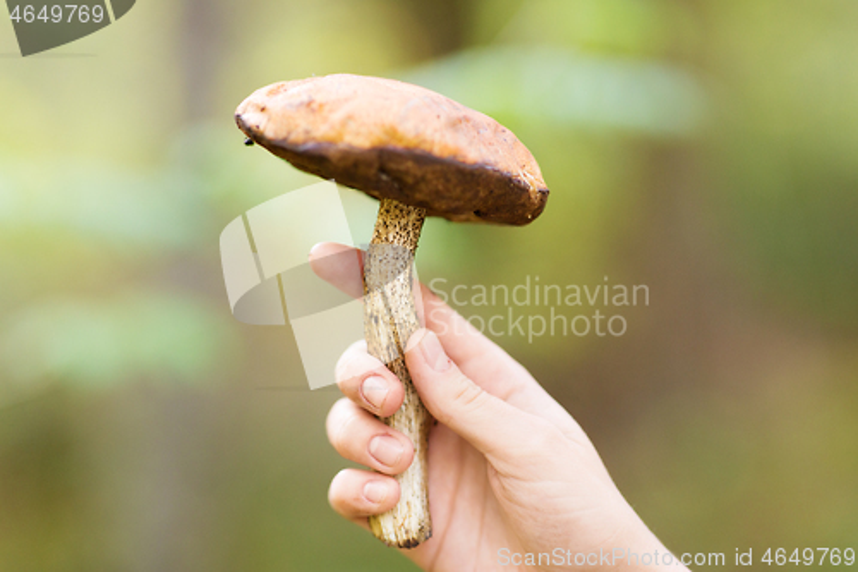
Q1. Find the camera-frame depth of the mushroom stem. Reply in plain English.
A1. Relative to the camera, the mushroom stem sits at a depth of 0.188m.

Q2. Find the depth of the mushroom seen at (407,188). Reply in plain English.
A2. Relative to the camera, the mushroom seen at (407,188) sits at a depth of 0.142m.

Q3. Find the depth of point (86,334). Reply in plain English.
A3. Relative to the camera, point (86,334) sits at a depth of 0.263m.

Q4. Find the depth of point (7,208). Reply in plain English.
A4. Relative to the camera, point (7,208) sits at a depth of 0.258m.

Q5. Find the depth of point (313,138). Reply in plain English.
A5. Relative to the camera, point (313,138) sits at a depth of 0.133m.

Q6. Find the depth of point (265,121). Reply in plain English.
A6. Relative to the camera, point (265,121) sits at a depth of 0.141m.

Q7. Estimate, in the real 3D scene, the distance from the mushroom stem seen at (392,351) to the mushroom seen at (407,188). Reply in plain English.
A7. The mushroom stem seen at (392,351) and the mushroom seen at (407,188) are 0.068m apart.

